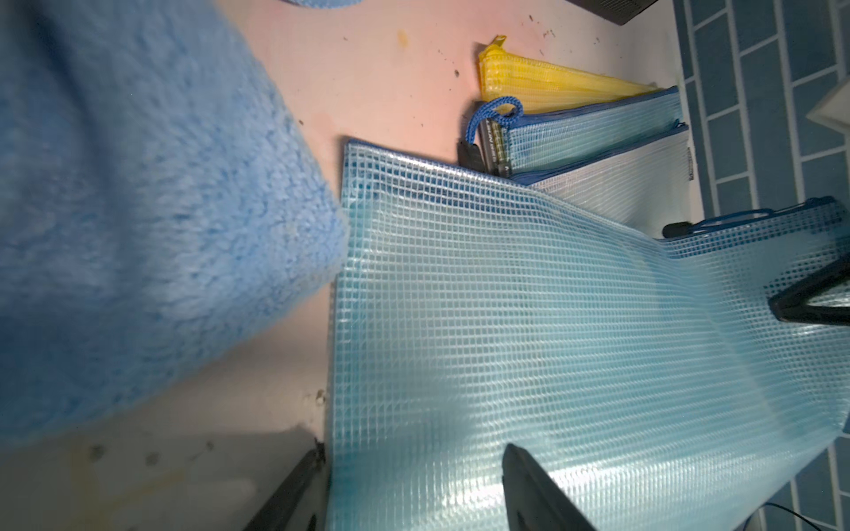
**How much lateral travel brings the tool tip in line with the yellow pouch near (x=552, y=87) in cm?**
Right 8.7 centimeters

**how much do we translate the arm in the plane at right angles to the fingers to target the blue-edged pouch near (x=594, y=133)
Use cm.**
Right 13.1 centimeters, then up 8.1 centimeters

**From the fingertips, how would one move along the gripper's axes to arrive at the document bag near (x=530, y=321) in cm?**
Right 5.2 centimeters, then up 1.1 centimeters, then forward 5.2 centimeters

